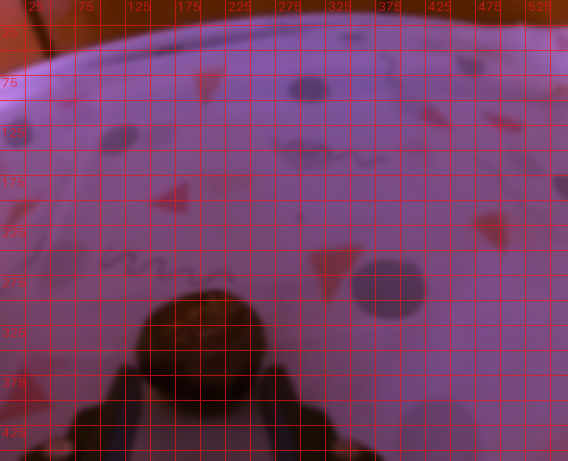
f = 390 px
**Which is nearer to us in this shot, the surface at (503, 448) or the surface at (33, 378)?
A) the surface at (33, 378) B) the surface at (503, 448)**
B

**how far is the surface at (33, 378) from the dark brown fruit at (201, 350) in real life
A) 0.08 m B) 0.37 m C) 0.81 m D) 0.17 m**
A

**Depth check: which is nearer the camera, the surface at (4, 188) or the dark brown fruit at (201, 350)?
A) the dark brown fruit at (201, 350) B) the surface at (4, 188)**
A

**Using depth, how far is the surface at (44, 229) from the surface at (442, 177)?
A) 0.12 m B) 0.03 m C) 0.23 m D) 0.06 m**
C

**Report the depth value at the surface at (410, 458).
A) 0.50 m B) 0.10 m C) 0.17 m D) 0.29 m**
B

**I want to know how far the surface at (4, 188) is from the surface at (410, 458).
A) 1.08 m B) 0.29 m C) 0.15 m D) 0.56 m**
B

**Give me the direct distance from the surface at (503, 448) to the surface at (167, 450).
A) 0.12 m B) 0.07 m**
A

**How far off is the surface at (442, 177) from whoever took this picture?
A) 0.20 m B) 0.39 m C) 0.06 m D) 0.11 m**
A

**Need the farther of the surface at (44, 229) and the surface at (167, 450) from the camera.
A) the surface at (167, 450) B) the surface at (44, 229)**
B

